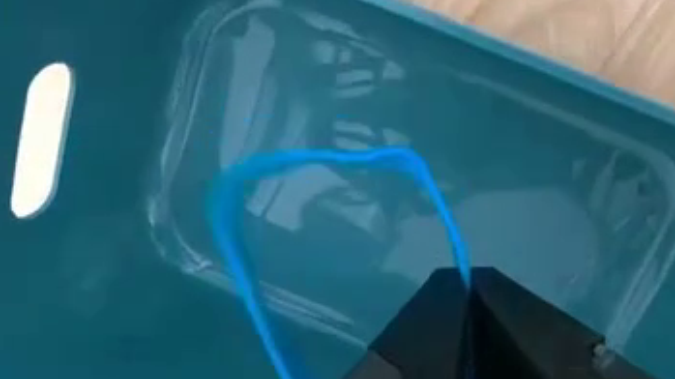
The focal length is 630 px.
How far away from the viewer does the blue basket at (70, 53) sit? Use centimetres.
12.6
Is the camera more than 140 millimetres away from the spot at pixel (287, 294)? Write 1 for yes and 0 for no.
1
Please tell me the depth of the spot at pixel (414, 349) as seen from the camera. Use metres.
0.072
